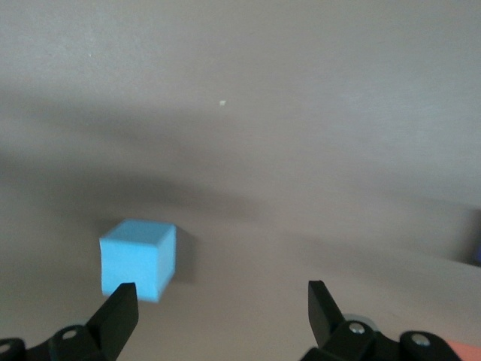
the blue block at column 137, row 250 horizontal side vs hand = left
gripper approach offset of the blue block at column 137, row 250 (centimetres) = 11.5
